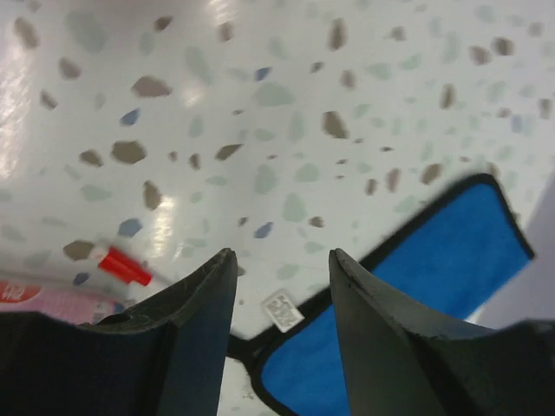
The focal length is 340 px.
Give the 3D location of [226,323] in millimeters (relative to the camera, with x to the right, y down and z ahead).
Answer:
(-21, 40, 125)

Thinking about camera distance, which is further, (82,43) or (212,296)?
(82,43)

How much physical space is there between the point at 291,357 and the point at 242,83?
226 millimetres

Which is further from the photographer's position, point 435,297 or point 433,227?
point 435,297

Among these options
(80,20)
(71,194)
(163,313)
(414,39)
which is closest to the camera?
(163,313)

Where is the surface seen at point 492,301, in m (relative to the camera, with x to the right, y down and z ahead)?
(0.236, 0.100, 0.383)

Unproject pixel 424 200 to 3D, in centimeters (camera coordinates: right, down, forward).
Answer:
(12.1, -1.1, 29.5)

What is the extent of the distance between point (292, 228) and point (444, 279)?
0.17m

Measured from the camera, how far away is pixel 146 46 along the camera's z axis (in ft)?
0.62

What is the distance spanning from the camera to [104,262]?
21.4cm

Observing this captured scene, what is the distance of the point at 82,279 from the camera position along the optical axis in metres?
0.22

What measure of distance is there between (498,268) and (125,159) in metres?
0.35

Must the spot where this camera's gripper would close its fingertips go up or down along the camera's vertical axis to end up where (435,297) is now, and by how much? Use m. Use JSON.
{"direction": "down", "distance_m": 0.065}

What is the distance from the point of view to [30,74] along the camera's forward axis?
0.18 metres

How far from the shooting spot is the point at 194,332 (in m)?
0.08

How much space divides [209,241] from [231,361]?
11.4 centimetres

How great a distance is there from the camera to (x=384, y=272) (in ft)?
0.98

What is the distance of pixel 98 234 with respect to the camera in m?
0.22

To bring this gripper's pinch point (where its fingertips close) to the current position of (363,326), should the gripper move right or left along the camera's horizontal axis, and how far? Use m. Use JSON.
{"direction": "right", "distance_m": 0.022}

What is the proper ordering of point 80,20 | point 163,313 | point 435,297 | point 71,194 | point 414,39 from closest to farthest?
point 163,313 < point 80,20 < point 71,194 < point 414,39 < point 435,297

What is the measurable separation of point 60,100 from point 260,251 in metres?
0.16

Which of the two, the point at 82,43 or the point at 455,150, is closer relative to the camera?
the point at 82,43

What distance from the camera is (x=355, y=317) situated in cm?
9.9

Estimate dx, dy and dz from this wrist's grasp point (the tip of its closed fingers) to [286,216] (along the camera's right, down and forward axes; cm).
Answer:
(0.3, -1.6, 10.7)

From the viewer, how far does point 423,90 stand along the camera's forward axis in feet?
0.84

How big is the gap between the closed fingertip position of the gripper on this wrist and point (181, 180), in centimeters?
10.5

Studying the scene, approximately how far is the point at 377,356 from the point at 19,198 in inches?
8.45
